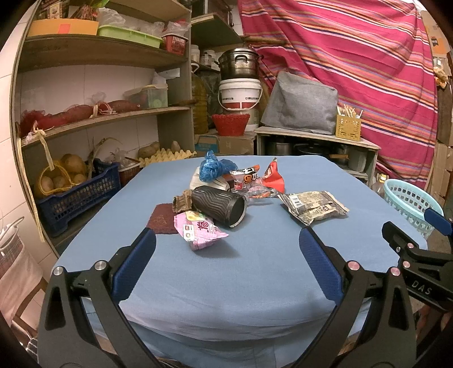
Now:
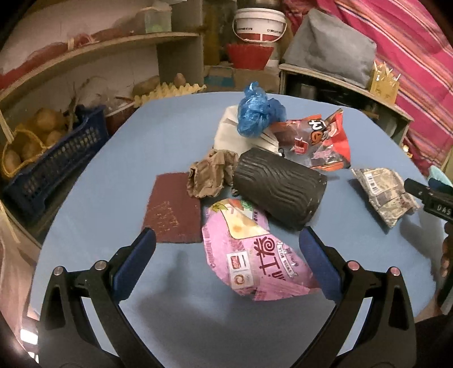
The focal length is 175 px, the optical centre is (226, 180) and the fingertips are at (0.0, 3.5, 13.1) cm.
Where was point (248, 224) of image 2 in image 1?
[196, 216]
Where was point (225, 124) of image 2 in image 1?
[195, 177]
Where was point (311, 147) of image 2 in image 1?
[245, 185]
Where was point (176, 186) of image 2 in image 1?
[167, 209]
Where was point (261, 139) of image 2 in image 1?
[214, 183]
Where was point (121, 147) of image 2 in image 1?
[130, 193]
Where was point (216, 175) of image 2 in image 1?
[187, 201]
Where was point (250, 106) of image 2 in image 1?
[204, 165]
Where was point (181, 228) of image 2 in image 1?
[168, 224]
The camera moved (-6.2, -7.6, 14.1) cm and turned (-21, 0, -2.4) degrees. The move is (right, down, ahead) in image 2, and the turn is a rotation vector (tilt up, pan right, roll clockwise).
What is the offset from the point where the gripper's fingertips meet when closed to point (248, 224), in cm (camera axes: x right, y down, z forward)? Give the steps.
In image 1: (196, 216)
Lens distortion: small
With the camera's turn undone = (196, 216) rotated by (21, 0, 2.4) degrees = (196, 150)
Parallax in y = 150 - 224 = -74 px
Pixels from centre = 150 - 180 = -30 px
Depth = (focal length * move down - pixels from centre * move ahead) / parallax = (175 * (-7.6) - (-30) * 14.1) / (-74) = (-1330 - (-423)) / (-74) = -907 / (-74) = 12.3 cm
Right of the camera = (x - centre x) * depth / focal length = (248 - 226) * 12.3 / 175 = 1.5 cm
Down from the camera = (y - centre y) * depth / focal length = (224 - 180) * 12.3 / 175 = 3.1 cm
Offset = (right, down, depth) - fingertips = (1.5, 3.1, 12.3) - (0.0, 3.5, 13.1) = (1.5, -0.4, -0.8) cm
Between the fingers? yes
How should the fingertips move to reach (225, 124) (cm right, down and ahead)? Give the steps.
In image 1: (195, 177)
Lens distortion: small
With the camera's turn undone = (195, 177) rotated by (21, 0, 2.4) degrees = (194, 108)
Parallax in x = 194 - 225 = -31 px
Pixels from centre = 194 - 226 = -32 px
Depth = (focal length * move right - pixels from centre * move ahead) / parallax = (175 * (-6.2) - (-32) * 14.1) / (-31) = (-1085 - (-451.2)) / (-31) = -633.8 / (-31) = 20.4 cm
Right of the camera ≈ -0.2 cm
Down from the camera ≈ -6.7 cm
Offset = (right, down, depth) - fingertips = (-0.2, -6.7, 20.4) - (0.0, 3.5, 13.1) = (-0.2, -10.2, 7.3) cm
Between the fingers? no
